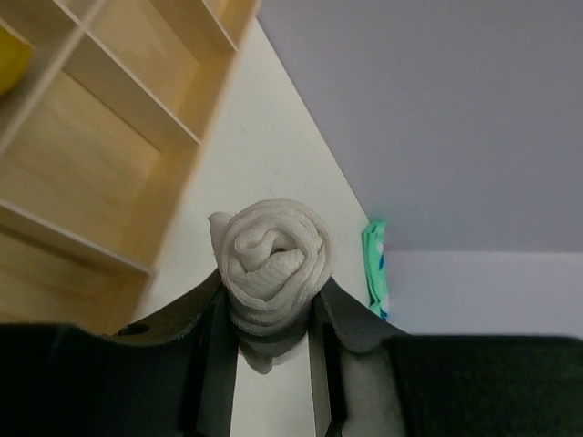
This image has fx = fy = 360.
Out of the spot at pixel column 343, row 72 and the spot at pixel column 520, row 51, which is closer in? spot at pixel column 520, row 51
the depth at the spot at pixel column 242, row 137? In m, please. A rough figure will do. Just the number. 0.41
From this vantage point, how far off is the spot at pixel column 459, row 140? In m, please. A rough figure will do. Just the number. 0.55
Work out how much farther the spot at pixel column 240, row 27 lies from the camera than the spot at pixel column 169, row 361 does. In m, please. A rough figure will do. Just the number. 0.29
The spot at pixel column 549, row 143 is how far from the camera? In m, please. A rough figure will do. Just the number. 0.51
